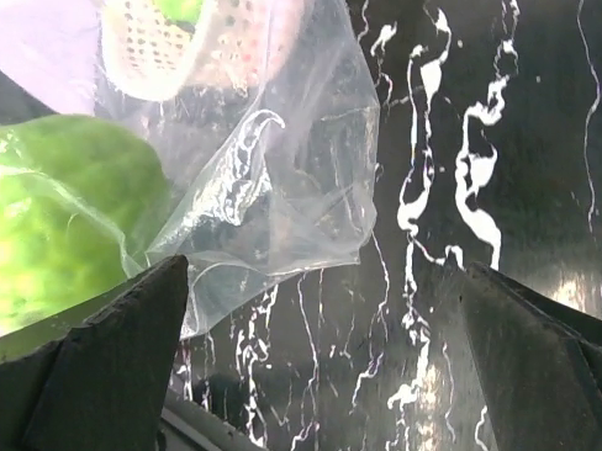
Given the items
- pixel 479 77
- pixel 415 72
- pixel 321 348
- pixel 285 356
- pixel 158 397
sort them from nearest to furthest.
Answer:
pixel 158 397 → pixel 479 77 → pixel 415 72 → pixel 321 348 → pixel 285 356

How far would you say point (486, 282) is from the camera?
0.124 meters

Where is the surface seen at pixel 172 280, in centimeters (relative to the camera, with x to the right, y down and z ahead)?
(-3.6, 1.5, 13.8)

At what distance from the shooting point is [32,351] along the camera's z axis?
80mm

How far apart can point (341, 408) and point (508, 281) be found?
0.712 ft

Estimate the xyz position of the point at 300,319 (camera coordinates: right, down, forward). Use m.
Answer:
(0.000, 0.067, 0.346)

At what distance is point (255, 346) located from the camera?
39.1 cm

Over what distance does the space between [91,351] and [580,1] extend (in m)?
0.223

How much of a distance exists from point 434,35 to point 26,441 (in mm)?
255

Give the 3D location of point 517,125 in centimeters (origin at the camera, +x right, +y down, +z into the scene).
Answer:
(10.1, -4.7, 21.8)

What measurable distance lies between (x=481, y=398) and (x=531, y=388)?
0.149m

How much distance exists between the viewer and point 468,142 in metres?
0.239

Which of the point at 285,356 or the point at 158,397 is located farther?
the point at 285,356

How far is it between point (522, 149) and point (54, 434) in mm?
208

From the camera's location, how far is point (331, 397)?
0.318 meters

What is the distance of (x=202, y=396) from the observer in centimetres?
46.2

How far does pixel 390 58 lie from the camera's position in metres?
0.283

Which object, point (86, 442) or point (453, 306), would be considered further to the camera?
point (453, 306)

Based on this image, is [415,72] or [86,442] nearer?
[86,442]

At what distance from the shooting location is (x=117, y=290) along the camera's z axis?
0.385ft

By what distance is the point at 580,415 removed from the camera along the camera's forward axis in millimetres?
78

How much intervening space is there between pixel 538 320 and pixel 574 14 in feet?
0.550

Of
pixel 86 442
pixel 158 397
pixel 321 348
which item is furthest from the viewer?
pixel 321 348
